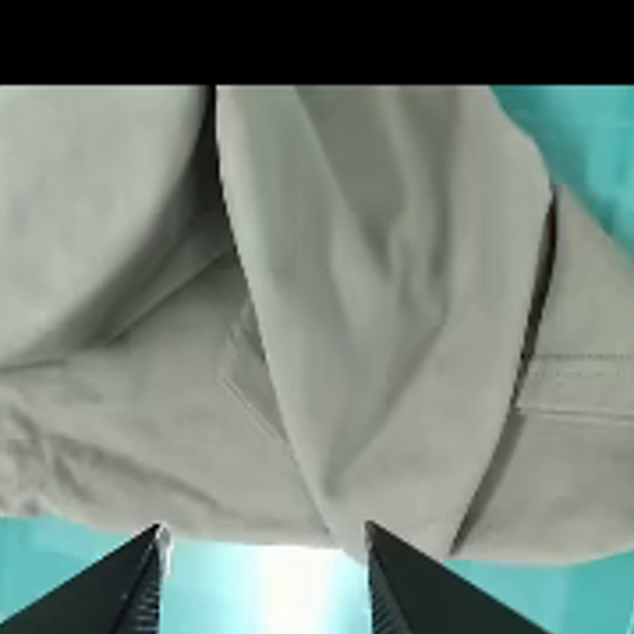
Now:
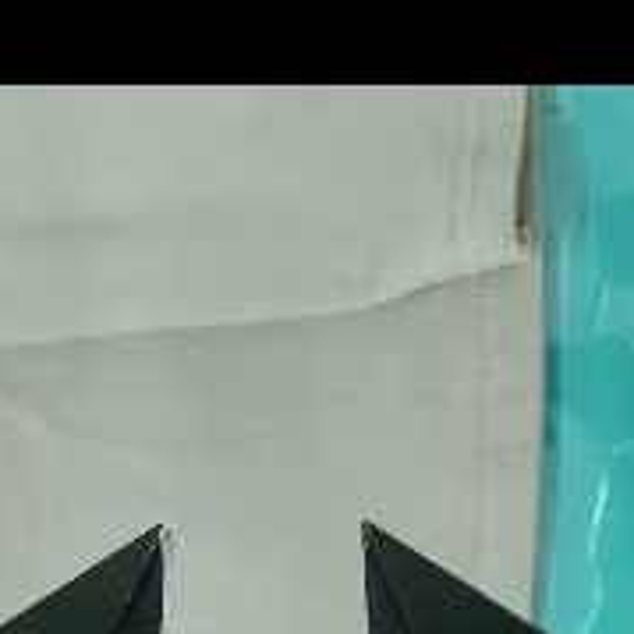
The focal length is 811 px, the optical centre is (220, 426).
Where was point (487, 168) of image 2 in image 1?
out of view
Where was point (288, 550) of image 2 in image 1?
hidden
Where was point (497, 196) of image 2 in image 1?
out of view
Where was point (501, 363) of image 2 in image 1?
out of view
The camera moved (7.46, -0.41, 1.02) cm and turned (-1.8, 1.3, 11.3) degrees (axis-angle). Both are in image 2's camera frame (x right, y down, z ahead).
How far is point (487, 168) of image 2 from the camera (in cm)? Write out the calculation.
Same point in image 1: out of view, so can't triangulate
Depth by eye ~ 25.8 cm
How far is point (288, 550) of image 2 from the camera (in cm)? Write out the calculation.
Same point in image 1: hidden, so can't triangulate
Depth by eye ~ 31.1 cm
